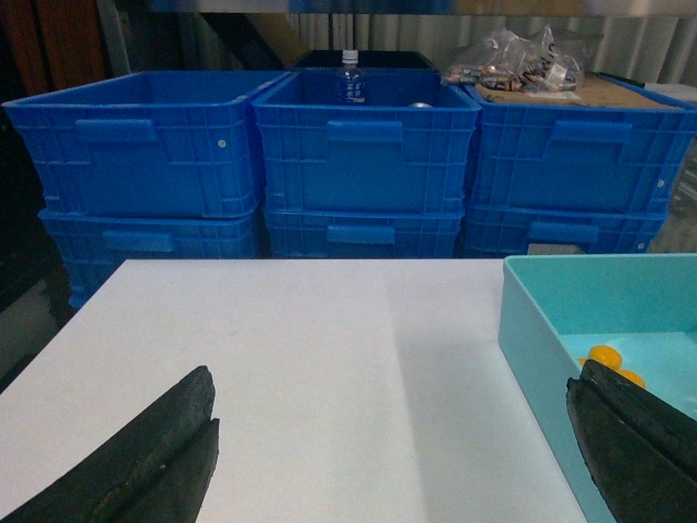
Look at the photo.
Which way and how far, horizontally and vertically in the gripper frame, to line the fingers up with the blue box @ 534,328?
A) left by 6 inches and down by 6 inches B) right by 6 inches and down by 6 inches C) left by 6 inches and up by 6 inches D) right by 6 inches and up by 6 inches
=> B
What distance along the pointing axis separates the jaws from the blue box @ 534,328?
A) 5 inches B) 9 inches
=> B
